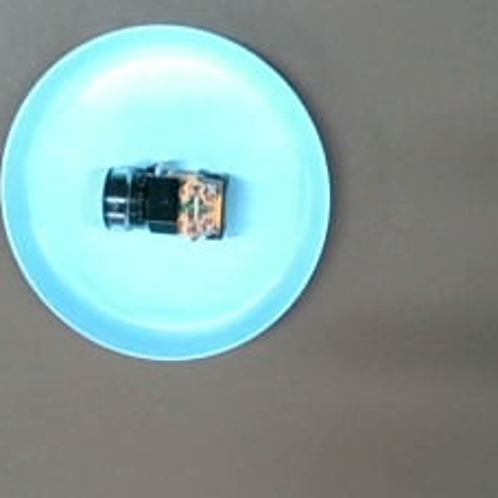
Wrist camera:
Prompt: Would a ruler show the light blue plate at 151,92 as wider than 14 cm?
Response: Yes.

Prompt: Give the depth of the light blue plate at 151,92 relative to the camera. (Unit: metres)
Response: 0.467 m.

